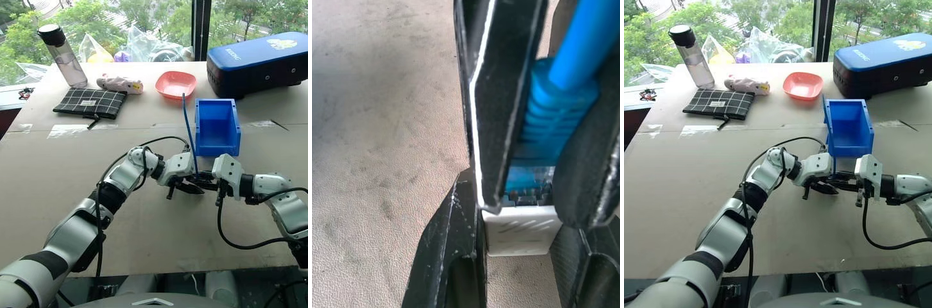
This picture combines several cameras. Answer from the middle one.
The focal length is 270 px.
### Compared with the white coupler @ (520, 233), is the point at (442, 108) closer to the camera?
No.

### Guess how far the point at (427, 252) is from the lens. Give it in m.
~0.07 m.

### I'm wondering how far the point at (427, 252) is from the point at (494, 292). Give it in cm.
~2 cm.

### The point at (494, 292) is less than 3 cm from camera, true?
No.

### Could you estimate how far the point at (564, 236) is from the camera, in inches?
~3 in.

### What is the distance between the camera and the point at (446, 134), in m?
~0.12 m.

